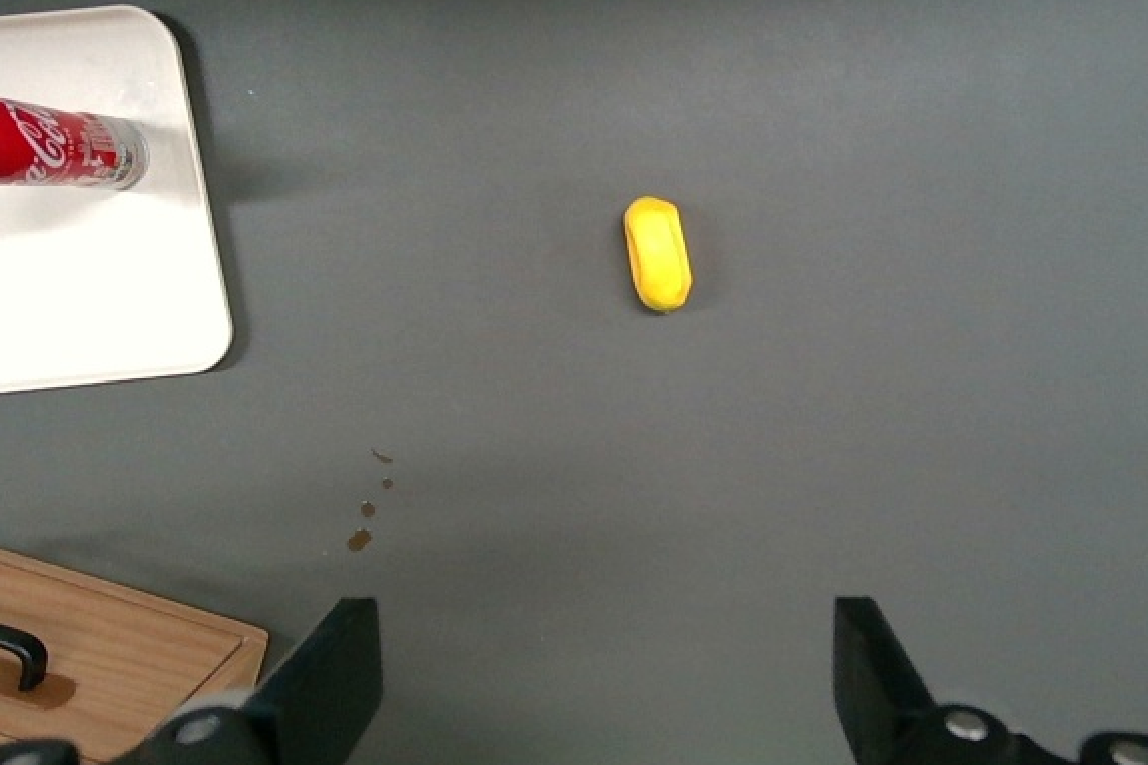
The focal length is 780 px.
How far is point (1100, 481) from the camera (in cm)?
62.8
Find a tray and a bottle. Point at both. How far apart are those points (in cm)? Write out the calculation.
Tray: pixel (109, 297), depth ≈ 58.3 cm
Bottle: pixel (67, 141), depth ≈ 48.8 cm
Offset across the image ≈ 10.2 cm
Depth offset = 58.3 − 48.8 = 9.5 cm
Distance = √(offset across the image² + depth offset²) = √(10.2² + 9.5²) = 13.9 cm
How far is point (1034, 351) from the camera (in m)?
0.608
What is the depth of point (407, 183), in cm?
57.4
